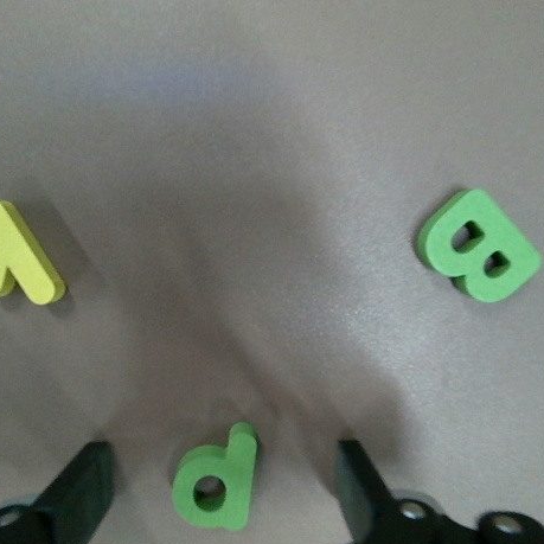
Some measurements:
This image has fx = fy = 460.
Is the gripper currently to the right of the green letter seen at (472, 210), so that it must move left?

no

